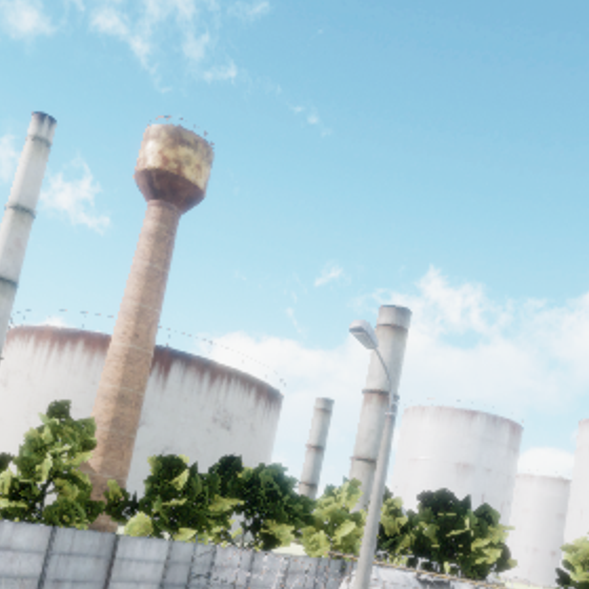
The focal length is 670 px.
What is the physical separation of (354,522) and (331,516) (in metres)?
1.59

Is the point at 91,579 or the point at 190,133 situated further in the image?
the point at 190,133

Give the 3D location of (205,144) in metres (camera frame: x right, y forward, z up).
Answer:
(-9.05, 75.70, 14.70)

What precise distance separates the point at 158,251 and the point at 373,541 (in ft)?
195

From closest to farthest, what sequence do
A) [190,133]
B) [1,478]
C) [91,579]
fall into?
1. [91,579]
2. [1,478]
3. [190,133]

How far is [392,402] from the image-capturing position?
56.0 ft

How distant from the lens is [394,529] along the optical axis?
43.1 metres

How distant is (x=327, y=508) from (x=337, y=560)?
176 inches

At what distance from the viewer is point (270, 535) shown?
37.2 metres

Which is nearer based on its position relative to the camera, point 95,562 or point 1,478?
point 95,562

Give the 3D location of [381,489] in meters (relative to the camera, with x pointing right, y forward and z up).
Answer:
(2.22, 16.31, -4.96)

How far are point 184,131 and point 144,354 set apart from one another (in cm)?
2323

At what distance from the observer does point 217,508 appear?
3154 centimetres

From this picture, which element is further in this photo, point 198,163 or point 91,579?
point 198,163

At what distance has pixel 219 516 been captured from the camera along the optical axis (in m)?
33.1

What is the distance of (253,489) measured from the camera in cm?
3718

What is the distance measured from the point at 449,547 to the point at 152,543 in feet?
70.4

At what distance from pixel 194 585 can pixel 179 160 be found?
5268cm

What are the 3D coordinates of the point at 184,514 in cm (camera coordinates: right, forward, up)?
(-517, 3049, -1040)

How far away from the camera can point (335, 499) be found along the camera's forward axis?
42893 mm

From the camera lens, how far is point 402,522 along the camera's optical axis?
46714mm

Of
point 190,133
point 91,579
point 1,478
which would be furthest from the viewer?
point 190,133

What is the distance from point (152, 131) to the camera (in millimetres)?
74883
